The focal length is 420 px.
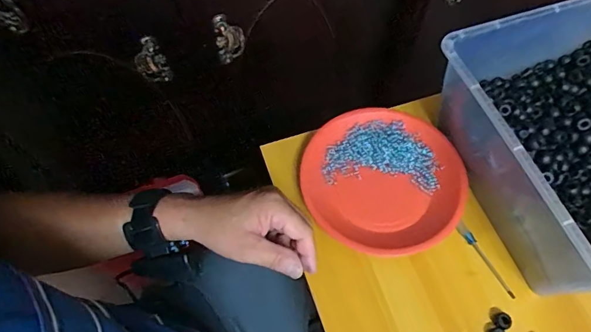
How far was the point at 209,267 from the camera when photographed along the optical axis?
1.709 feet

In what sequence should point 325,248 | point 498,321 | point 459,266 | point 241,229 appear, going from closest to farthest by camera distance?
1. point 241,229
2. point 498,321
3. point 459,266
4. point 325,248

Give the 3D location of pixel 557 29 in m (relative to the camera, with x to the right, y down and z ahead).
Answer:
(0.319, -0.166, 0.514)

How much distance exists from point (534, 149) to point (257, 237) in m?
0.339

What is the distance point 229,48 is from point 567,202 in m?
0.488

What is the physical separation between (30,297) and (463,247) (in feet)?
1.413

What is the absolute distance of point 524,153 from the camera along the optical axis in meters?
0.399

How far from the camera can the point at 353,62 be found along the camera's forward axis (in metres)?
0.759

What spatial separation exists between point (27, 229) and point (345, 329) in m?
0.392

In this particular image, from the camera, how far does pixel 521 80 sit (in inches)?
21.58

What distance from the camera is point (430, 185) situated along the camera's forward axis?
0.528 metres

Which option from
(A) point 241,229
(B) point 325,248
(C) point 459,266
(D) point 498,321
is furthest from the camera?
(B) point 325,248

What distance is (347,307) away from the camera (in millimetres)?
562

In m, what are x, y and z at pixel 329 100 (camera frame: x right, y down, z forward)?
(0.066, -0.127, 0.812)

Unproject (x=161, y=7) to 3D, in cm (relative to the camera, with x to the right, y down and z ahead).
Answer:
(-17.0, -20.1, 53.2)

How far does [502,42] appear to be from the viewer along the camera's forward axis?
501 mm

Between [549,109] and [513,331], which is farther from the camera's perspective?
[549,109]

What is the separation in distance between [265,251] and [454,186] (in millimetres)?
250

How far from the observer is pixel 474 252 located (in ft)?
1.618

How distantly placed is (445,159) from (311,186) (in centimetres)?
17.2

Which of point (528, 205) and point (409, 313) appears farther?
point (409, 313)

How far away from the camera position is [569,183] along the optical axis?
1.659 ft
